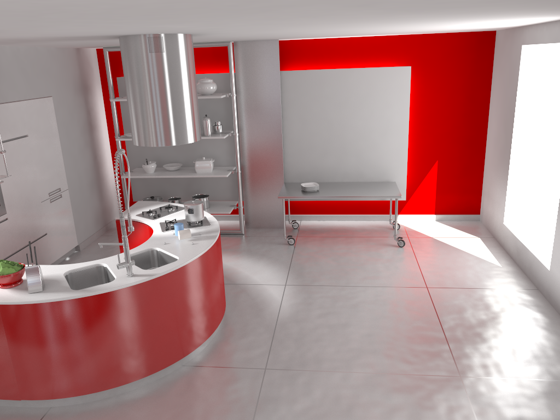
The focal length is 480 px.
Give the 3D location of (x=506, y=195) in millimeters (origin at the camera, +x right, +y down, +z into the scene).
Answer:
(2764, -177, 5928)

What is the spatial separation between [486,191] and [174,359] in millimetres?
4894

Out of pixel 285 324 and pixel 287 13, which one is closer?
pixel 287 13

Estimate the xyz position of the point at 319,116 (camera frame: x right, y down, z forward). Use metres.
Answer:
(0.54, -1.27, 6.59)

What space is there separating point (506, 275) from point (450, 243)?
105 centimetres

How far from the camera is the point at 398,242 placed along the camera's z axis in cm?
619

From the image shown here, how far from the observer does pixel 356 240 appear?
6.50 metres

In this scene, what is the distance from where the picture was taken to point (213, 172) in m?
6.58

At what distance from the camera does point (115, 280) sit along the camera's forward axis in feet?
11.5

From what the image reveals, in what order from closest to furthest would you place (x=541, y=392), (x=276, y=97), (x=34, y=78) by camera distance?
(x=541, y=392)
(x=34, y=78)
(x=276, y=97)

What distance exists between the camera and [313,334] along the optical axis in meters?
4.33

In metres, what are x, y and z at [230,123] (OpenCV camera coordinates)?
(-0.69, -1.20, 6.76)

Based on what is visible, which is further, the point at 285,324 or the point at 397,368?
the point at 285,324

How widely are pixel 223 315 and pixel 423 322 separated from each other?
188 centimetres

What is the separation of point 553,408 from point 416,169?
4.10 meters

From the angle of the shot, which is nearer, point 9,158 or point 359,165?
point 9,158

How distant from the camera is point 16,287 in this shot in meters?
3.45

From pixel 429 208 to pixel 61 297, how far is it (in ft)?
17.5

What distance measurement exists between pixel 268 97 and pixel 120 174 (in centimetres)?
234

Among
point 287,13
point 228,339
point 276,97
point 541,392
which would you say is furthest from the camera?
point 276,97

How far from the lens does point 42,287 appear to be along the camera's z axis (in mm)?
3401

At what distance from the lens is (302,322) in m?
4.54

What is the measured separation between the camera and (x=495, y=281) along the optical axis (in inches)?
204
